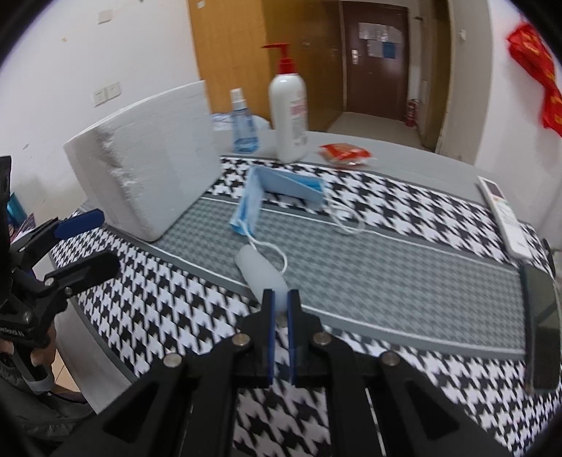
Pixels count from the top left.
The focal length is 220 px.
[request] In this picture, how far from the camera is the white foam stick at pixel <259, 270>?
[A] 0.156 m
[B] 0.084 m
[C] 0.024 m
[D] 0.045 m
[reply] [A] 0.156 m
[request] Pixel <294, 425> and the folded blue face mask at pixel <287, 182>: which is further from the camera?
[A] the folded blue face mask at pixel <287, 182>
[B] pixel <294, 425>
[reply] [A] the folded blue face mask at pixel <287, 182>
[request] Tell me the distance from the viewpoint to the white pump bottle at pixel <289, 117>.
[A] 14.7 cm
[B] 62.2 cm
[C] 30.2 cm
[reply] [C] 30.2 cm
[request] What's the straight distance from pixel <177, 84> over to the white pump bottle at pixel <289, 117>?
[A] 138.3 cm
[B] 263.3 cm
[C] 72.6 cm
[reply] [A] 138.3 cm
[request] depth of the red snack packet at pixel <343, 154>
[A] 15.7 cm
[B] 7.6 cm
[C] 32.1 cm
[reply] [C] 32.1 cm
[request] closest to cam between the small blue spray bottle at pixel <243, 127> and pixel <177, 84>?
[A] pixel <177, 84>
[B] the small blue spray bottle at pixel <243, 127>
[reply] [B] the small blue spray bottle at pixel <243, 127>
